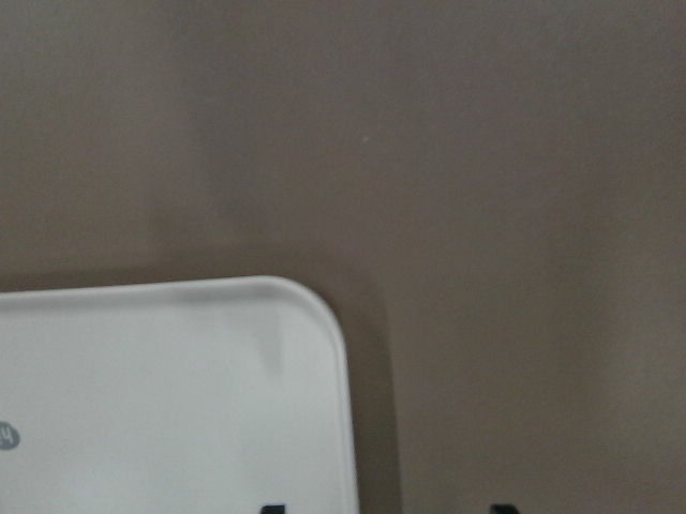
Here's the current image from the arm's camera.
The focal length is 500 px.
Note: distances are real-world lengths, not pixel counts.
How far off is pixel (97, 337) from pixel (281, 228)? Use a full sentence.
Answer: Pixel (281, 228) and pixel (97, 337) are 102 mm apart.
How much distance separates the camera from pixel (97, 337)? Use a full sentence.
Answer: In this image, the depth of pixel (97, 337) is roughly 230 mm.
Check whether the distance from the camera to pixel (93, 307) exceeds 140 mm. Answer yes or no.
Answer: yes
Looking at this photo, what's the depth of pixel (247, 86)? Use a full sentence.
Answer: Seen from the camera, pixel (247, 86) lies at a depth of 211 mm.
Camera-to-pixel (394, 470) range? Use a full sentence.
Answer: Along the camera's viewing axis, pixel (394, 470) is 210 mm out.
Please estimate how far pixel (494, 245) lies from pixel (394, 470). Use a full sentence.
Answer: The segment joining pixel (494, 245) and pixel (394, 470) has a length of 104 mm.
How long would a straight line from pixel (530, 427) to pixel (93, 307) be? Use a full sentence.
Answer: Between pixel (530, 427) and pixel (93, 307), the distance is 197 mm.
